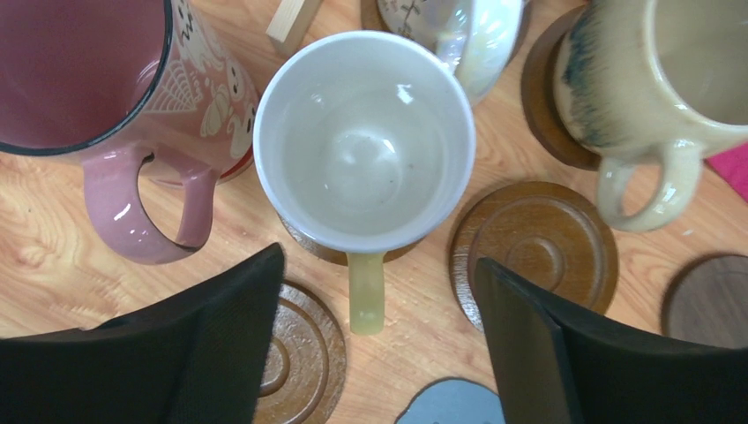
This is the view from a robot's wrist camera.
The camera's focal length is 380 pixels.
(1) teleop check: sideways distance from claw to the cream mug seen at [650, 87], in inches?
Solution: Right: 4.5 in
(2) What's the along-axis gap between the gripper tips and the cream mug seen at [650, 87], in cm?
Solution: Around 6.6 cm
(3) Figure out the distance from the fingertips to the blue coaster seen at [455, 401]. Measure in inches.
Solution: Around 5.9 in
